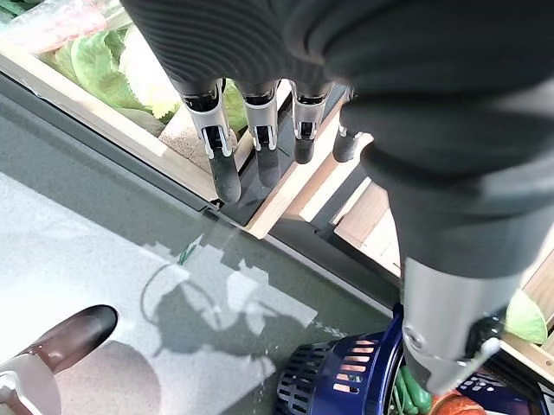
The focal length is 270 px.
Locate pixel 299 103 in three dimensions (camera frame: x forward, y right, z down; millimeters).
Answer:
(138, 9, -61)

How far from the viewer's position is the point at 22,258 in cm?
49.5

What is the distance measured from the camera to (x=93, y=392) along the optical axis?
0.50 m

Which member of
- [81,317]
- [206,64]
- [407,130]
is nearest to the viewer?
[407,130]

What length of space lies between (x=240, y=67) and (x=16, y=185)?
65.7cm

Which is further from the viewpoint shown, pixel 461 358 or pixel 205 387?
pixel 205 387

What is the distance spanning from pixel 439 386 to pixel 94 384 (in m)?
0.62

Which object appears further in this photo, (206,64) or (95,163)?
(95,163)

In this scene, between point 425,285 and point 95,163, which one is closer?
point 425,285

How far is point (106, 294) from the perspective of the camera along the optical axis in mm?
538

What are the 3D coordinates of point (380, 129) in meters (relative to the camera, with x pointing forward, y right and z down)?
(0.057, 0.020, -0.020)

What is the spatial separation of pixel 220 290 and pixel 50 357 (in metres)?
0.30

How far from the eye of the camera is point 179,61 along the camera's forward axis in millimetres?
77

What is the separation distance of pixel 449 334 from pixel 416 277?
19 millimetres

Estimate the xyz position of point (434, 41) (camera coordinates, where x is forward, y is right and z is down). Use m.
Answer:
(0.041, 0.023, -0.028)

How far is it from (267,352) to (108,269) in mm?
388

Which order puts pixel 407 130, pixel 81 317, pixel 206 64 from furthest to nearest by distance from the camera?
pixel 81 317, pixel 206 64, pixel 407 130

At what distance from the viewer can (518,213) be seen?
50 mm

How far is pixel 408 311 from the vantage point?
0.267ft

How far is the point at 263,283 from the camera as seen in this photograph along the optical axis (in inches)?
26.78

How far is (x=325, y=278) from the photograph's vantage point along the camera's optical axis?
767mm

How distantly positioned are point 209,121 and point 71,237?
55.7 cm

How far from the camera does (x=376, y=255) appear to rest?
0.26m
